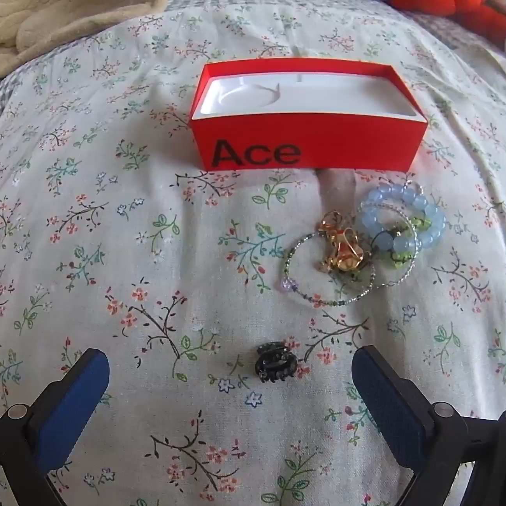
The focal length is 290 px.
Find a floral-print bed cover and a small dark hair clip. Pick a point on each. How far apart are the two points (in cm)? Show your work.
Floral-print bed cover: pixel (85, 231), depth ≈ 21.5 cm
Small dark hair clip: pixel (277, 362), depth ≈ 15.2 cm
Offset in the image plane ≈ 16.8 cm
Depth offset = 21.5 - 15.2 = 6.3 cm
Straight-line distance = √(offset in the image plane² + depth offset²) = √(16.8² + 6.3²) = 17.9 cm
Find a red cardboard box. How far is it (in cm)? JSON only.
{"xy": [264, 113], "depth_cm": 17.5}
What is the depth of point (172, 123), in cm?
26.2
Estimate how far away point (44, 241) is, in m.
0.215
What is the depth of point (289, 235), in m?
0.199
